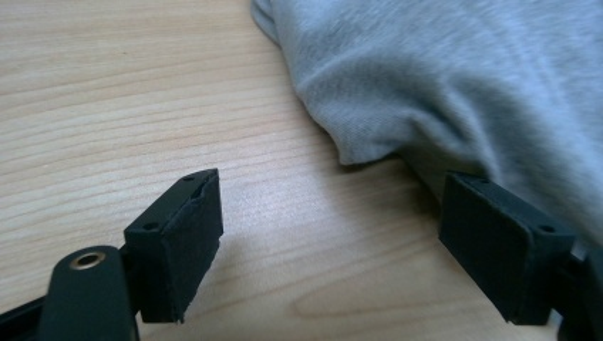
Q: Check if point (233, 112) is closer to camera than the grey fabric @ (455, 85). Answer yes or no.
A: no
Q: Point (525, 252) — depth?
A: 61 mm
Q: Where along the depth axis is point (400, 286), counting from the camera?
A: 108 mm
Q: Work out how far the grey fabric @ (455, 85) is from point (191, 286).
A: 88 mm
